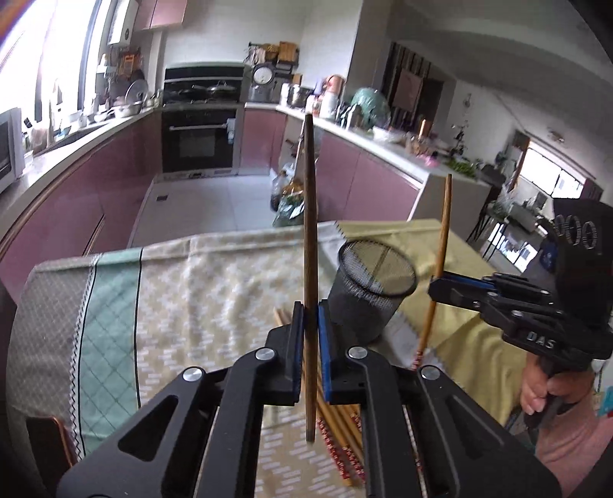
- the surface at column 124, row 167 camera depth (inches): 43.3
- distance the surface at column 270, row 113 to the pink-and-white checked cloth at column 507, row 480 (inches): Pink-and-white checked cloth not visible
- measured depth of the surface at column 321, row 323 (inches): 4.0
